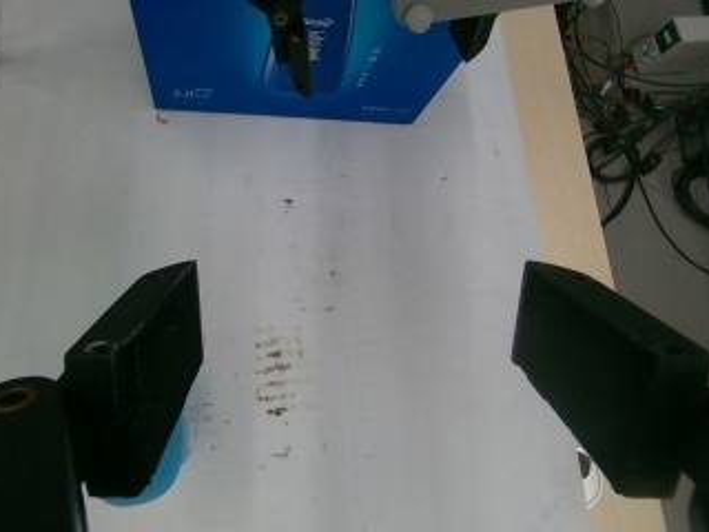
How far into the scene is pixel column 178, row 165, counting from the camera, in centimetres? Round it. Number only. 41
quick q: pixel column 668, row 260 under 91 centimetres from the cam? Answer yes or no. no
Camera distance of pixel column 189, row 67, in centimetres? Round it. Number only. 37
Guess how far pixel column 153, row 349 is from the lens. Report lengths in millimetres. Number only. 76
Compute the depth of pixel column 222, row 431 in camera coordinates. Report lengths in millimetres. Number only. 371
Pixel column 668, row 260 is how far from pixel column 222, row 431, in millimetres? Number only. 1396
